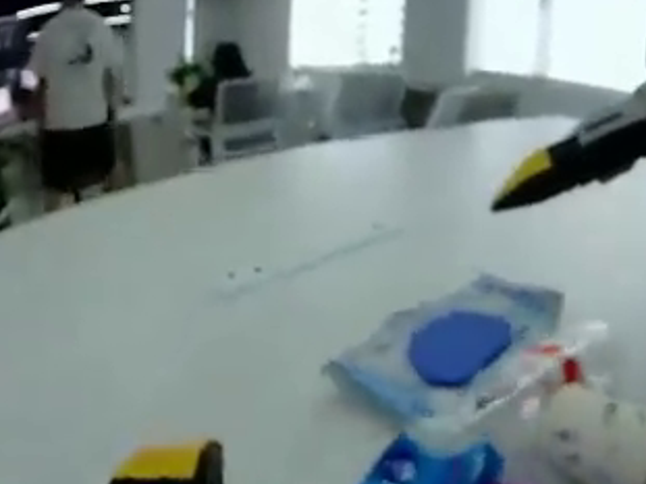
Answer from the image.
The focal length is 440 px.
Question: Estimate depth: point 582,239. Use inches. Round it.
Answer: 22 in

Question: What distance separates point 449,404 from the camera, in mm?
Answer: 292 mm

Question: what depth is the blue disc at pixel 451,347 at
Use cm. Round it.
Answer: 35 cm

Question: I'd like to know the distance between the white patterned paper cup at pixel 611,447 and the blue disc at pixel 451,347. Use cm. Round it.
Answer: 18 cm

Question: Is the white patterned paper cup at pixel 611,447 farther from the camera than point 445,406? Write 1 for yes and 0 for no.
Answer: 0

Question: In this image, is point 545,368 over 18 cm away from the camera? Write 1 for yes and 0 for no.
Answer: 1

